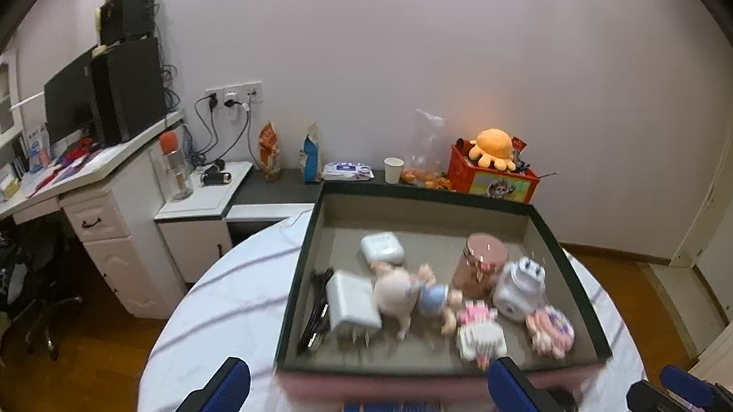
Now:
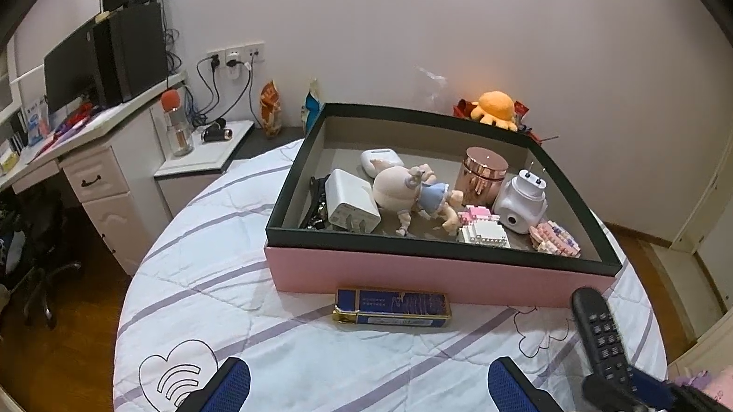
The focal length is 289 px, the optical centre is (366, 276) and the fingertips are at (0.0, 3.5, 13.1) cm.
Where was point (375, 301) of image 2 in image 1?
out of view
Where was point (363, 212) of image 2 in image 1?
[365, 325]
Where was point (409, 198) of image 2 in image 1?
[410, 304]
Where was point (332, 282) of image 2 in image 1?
[338, 396]
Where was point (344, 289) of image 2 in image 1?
[349, 403]
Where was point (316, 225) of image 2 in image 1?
[319, 332]
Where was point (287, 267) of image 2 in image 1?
[296, 386]
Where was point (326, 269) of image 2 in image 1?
[332, 388]
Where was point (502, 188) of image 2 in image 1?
[501, 276]
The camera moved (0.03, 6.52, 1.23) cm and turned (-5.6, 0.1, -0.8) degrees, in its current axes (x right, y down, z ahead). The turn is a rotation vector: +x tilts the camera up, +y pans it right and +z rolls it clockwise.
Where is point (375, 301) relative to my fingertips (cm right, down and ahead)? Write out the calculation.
In image 1: out of view, so can't triangulate
Estimated depth ≈ 19.4 cm
Right of the camera = (x - centre x) * depth / focal length = (375 - 366) * 19.4 / 289 = 0.6 cm
Down from the camera = (y - centre y) * depth / focal length = (301 - 276) * 19.4 / 289 = 1.7 cm
Offset = (right, down, depth) - fingertips = (0.6, 1.7, 19.4) - (0.0, 3.5, 13.1) = (0.6, -1.8, 6.3) cm
Between the fingers? no
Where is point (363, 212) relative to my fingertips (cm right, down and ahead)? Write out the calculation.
In image 1: (365, 325)
Lens distortion: small
With the camera's turn undone = (365, 325) rotated by (5.6, -0.1, 0.8) degrees = (364, 296)
Parallax in y = 296 - 212 = 84 px
Pixels from centre = 296 - 276 = 20 px
Depth = (focal length * move down - pixels from centre * move ahead) / parallax = (289 * 6.52 - 20 * 1.23) / 84 = (1884.28 - 24.6) / 84 = 1859.68 / 84 = 22.1 cm
Right of the camera = (x - centre x) * depth / focal length = (363 - 366) * 22.1 / 289 = -0.2 cm
Down from the camera = (y - centre y) * depth / focal length = (212 - 276) * 22.1 / 289 = -4.9 cm
Offset = (right, down, depth) - fingertips = (-0.2, -4.9, 22.1) - (0.0, 3.5, 13.1) = (-0.2, -8.4, 9.0) cm
Between the fingers? no
